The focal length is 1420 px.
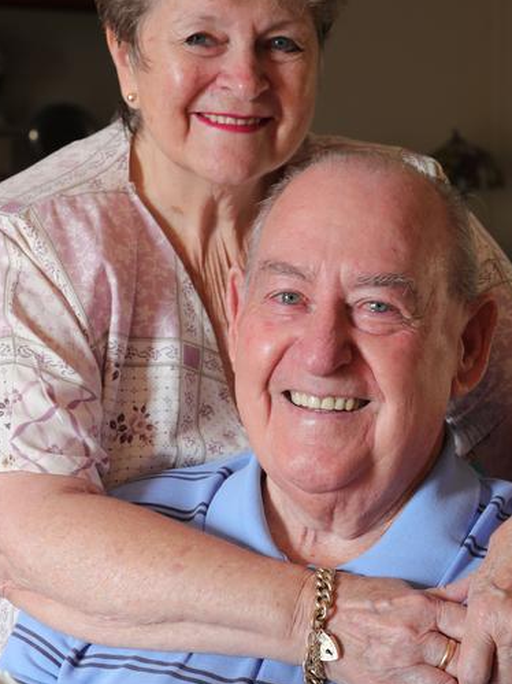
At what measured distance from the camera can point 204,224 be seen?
1703mm

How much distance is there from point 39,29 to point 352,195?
6282 millimetres

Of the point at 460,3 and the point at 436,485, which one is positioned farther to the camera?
the point at 460,3

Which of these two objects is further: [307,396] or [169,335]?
[169,335]

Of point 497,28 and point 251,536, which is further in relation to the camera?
point 497,28

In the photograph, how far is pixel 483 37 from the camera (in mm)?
6698

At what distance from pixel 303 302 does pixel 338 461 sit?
0.16m

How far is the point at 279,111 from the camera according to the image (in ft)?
5.37

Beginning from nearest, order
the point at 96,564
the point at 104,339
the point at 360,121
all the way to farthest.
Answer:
the point at 96,564 < the point at 104,339 < the point at 360,121

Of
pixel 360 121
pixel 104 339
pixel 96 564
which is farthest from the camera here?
pixel 360 121

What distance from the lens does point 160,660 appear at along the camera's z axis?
137 cm

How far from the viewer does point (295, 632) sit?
1.25m

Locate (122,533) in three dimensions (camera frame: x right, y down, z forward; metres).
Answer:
(-0.13, 0.18, 1.33)

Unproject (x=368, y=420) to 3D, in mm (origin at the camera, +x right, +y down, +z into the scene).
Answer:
(108, 75, 1355)

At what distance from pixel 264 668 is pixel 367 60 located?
5.41m

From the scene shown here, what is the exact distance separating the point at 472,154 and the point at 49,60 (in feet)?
7.97

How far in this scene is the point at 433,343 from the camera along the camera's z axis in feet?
4.60

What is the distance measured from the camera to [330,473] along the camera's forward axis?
135cm

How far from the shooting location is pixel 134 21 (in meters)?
1.67

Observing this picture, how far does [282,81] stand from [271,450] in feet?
1.55

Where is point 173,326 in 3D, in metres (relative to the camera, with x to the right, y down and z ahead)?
(-0.10, -0.02, 1.64)

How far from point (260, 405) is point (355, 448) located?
0.11m

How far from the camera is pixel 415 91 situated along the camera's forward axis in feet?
21.6
